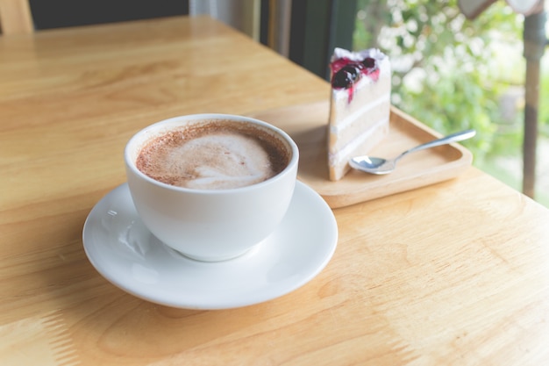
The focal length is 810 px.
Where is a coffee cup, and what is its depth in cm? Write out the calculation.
Pixel: (210, 183)
Edge pixels: (128, 181), (295, 183)
Apparent size = sqrt((295 - 128)**2 + (183 - 181)**2) = 167 px
Physical size ~ 9.9 cm
Distance from the camera = focal length * physical size / apparent size = 810 * 9.9 / 167 = 48.0 cm
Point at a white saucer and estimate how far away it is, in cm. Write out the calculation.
Pixel: (201, 278)
Edge pixels: (89, 257), (332, 254)
Apparent size = sqrt((332 - 89)**2 + (257 - 254)**2) = 243 px
Physical size ~ 14.5 cm
Distance from the camera = focal length * physical size / apparent size = 810 * 14.5 / 243 = 48.3 cm
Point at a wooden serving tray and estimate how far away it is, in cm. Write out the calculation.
Pixel: (391, 146)
Edge pixels: (251, 116), (465, 168)
Apparent size = sqrt((465 - 251)**2 + (168 - 116)**2) = 220 px
Physical size ~ 17.3 cm
Distance from the camera = focal length * physical size / apparent size = 810 * 17.3 / 220 = 63.7 cm
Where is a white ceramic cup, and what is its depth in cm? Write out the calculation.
Pixel: (210, 207)
Edge pixels: (130, 191), (288, 205)
Apparent size = sqrt((288 - 130)**2 + (205 - 191)**2) = 159 px
Physical size ~ 9.2 cm
Distance from the camera = focal length * physical size / apparent size = 810 * 9.2 / 159 = 46.9 cm
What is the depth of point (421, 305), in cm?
48.4
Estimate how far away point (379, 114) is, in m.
0.670
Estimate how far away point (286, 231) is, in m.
0.516
